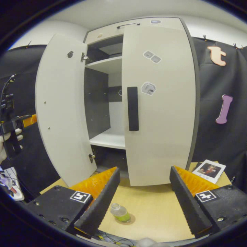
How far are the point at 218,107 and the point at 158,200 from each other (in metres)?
0.899

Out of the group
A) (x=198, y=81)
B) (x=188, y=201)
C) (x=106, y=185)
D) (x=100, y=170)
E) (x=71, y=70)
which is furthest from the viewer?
(x=100, y=170)

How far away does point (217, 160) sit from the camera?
73.2 cm

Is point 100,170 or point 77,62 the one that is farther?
point 100,170

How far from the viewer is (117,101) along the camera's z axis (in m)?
0.729

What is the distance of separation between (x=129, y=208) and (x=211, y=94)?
3.475 feet

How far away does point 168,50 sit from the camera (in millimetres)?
277

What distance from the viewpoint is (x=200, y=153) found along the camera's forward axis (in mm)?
796

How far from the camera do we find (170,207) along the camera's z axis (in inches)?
13.47

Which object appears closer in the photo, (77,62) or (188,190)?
(188,190)

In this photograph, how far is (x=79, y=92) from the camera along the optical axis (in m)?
0.478

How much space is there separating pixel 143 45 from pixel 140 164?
1.639ft

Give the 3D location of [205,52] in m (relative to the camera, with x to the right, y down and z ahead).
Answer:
(0.678, -0.747, 0.561)

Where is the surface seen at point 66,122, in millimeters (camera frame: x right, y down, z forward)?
(-245, -7, 423)

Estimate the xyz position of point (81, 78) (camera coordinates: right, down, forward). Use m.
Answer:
(-0.214, -0.245, 0.465)

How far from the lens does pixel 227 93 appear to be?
22.51 inches

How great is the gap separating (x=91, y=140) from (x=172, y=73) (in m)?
0.530

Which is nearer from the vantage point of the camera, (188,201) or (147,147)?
(188,201)

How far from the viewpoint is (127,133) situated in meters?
0.372

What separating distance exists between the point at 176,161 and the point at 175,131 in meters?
0.151

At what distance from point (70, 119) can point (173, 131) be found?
423mm

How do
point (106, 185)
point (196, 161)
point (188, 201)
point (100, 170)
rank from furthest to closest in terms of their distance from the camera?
point (196, 161) → point (100, 170) → point (106, 185) → point (188, 201)

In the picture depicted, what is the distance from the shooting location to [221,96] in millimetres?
607
